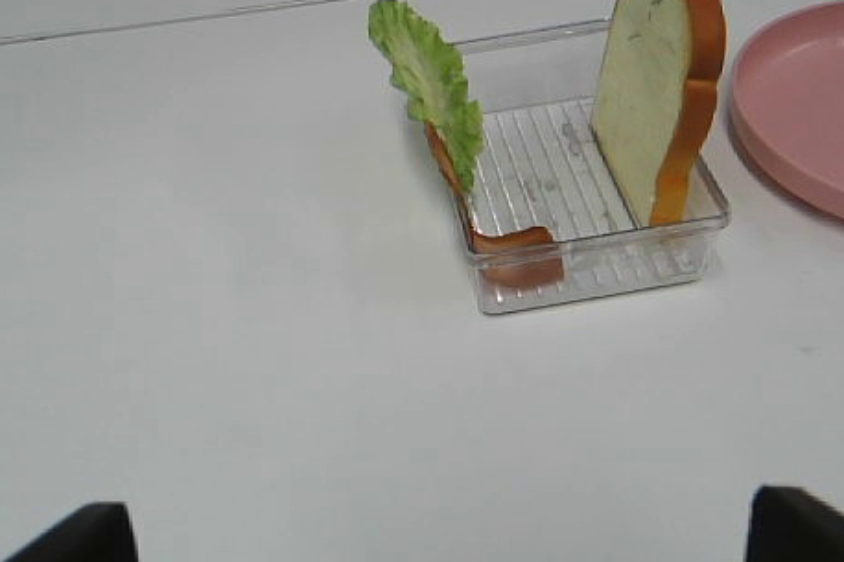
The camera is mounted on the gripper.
> The lettuce at pixel (428, 65) stays where it is. Does the tray at pixel (542, 175) need to move up or down in the image to get there?
A) down
B) up
B
> Based on the image, should the gripper go left or right to retreat from the tray at pixel (542, 175)?
A) right
B) left
B
